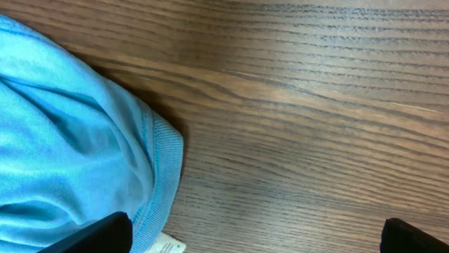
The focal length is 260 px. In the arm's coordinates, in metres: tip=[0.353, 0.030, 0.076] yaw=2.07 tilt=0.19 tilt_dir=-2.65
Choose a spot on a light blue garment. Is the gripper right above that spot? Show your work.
Light blue garment: pixel (91, 149)
Spot straight below the gripper: (256, 151)
Gap right in the image: about -0.105 m
Gap up in the image: about 0.005 m
Image right, in the arm's axes = (cos(yaw), sin(yaw)) = (cos(2.07), sin(2.07)) = (-0.479, 0.878)
Image up, in the arm's axes = (-sin(yaw), cos(yaw)) = (-0.878, -0.479)
Move = gap right * image right + gap up * image up = -0.105 * (-0.479, 0.878) + 0.005 * (-0.878, -0.479) = (0.046, -0.095) m
New position = tip + move = (0.353, 0.030) + (0.046, -0.095) = (0.399, -0.065) m
Distance to move = sqrt(0.046^2 + (-0.095)^2) = 0.106 m
Lined up (within 0.02 m)? 0.106 >= 0.02, so no
